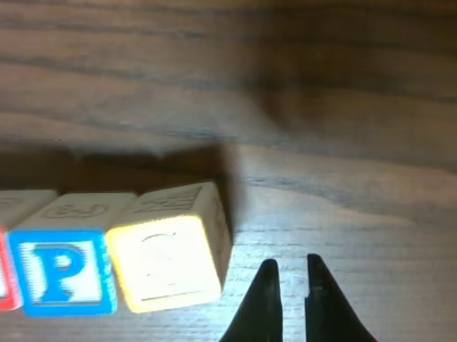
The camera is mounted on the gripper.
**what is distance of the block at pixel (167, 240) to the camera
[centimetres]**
11 centimetres

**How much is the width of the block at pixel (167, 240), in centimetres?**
4 centimetres

